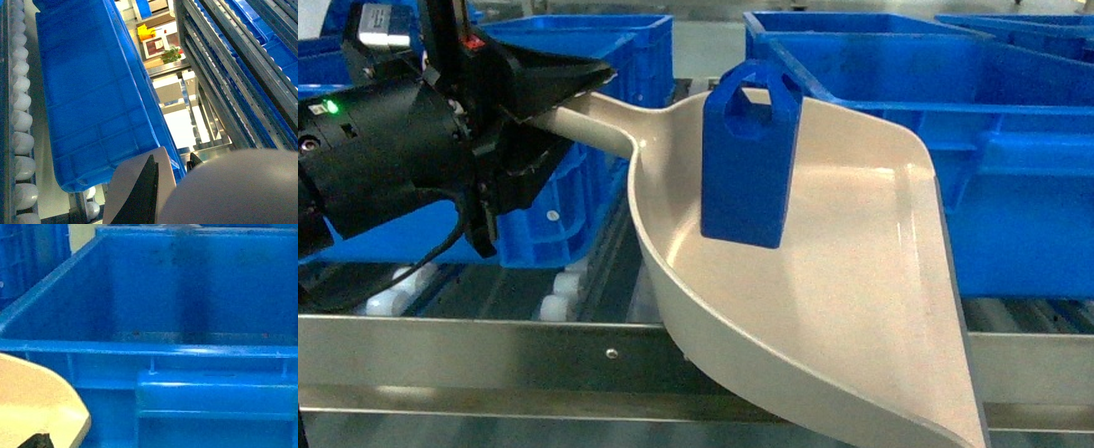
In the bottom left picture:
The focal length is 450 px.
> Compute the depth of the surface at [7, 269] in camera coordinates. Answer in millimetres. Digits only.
809
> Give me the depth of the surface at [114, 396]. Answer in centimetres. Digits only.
30.1
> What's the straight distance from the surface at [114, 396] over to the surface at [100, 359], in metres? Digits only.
0.028
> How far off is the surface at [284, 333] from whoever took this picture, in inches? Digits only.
27.6
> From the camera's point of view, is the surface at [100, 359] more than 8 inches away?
Yep.
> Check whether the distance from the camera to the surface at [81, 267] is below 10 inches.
Nope.
